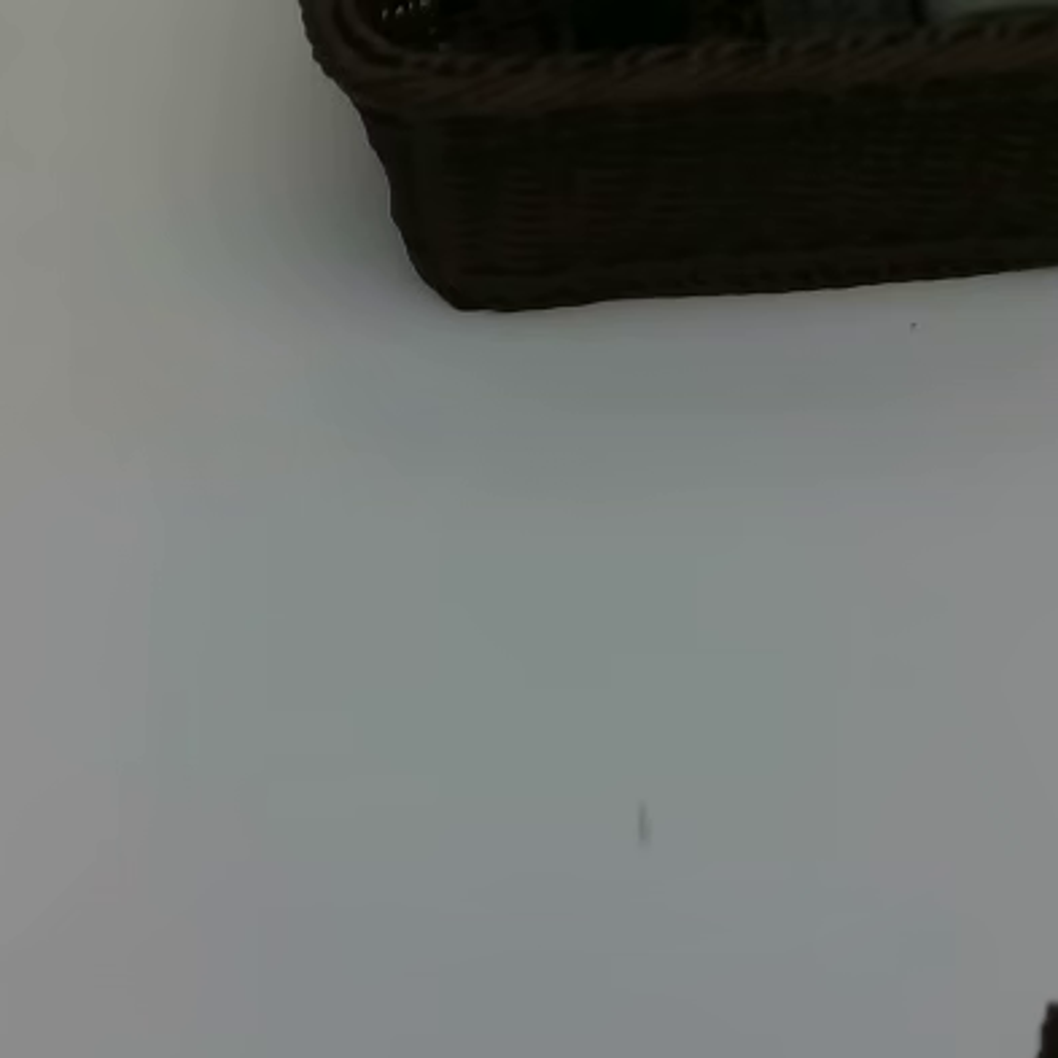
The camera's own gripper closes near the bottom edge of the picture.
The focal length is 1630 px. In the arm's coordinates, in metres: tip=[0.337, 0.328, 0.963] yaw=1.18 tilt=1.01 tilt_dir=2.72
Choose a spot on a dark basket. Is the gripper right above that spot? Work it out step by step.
Dark basket: pixel (763, 192)
Spot straight below the gripper: below the picture
Gap right in the picture ~ 0.101 m
Gap up in the picture ~ 0.340 m
Picture right, in the arm's axes = (cos(yaw), sin(yaw)) = (cos(1.18), sin(1.18)) = (0.381, 0.925)
Picture up, in the arm's axes = (-sin(yaw), cos(yaw)) = (-0.925, 0.381)
Move = gap right * picture right + gap up * picture up = 0.101 * (0.381, 0.925) + 0.340 * (-0.925, 0.381) = (-0.276, 0.223) m
New position = tip + move = (0.337, 0.328) + (-0.276, 0.223) = (0.061, 0.551) m
Length of the move = sqrt((-0.276)**2 + 0.223**2) = 0.355 m
Lined up (within 0.02 m)? 0.355 >= 0.02, so no
